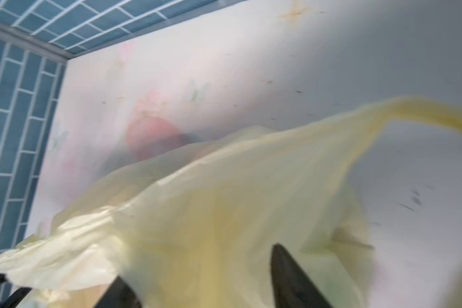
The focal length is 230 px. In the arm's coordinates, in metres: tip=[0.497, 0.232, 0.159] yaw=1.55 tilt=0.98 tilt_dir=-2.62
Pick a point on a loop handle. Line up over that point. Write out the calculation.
Loop handle: pixel (443, 117)
Where the gripper would land: (300, 233)
Offset right in the image ≈ 0.110 m
Offset up in the image ≈ 0.077 m
Image right, in the arm's axes = (cos(yaw), sin(yaw)) = (cos(1.55), sin(1.55)) = (0.021, 1.000)
Image up, in the arm's axes = (-sin(yaw), cos(yaw)) = (-1.000, 0.021)
Move = offset right × image right + offset up × image up = 0.110 × (0.021, 1.000) + 0.077 × (-1.000, 0.021) = (-0.075, 0.112) m
Goal = tip + move = (0.497, 0.232) + (-0.075, 0.112) = (0.422, 0.344) m
Length of the move = √((-0.075)² + 0.112²) = 0.135 m
Lined up to begin with (within 0.02 m)? 0.135 ≥ 0.02, so no
